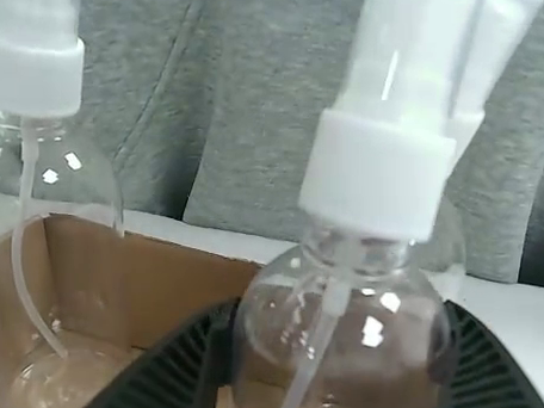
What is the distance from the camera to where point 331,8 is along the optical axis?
25.2 centimetres

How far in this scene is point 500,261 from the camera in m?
0.30

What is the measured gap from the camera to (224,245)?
0.30 meters

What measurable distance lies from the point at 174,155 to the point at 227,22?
0.09 m

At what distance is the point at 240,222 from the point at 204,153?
0.04 m

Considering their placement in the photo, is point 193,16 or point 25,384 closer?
point 25,384

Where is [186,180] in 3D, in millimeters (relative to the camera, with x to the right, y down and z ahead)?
(-52, -14, 331)

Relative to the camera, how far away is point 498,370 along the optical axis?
0.10 m

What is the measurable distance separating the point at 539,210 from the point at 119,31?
248 millimetres

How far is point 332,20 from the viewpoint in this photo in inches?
9.98

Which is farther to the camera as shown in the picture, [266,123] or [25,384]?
[266,123]

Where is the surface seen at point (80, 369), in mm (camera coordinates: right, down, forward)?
(-73, 63, 206)

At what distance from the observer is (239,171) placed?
11.54 inches

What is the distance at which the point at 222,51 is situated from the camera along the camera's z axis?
0.888ft

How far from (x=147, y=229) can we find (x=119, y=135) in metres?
0.06

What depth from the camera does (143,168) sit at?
0.33 metres

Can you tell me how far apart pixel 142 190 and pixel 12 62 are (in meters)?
0.20

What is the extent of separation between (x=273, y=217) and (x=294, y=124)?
5.5 cm

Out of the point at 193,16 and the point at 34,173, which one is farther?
the point at 193,16

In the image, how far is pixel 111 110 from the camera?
12.49 inches

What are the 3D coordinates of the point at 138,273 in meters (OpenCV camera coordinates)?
(-0.052, 0.027, 0.211)
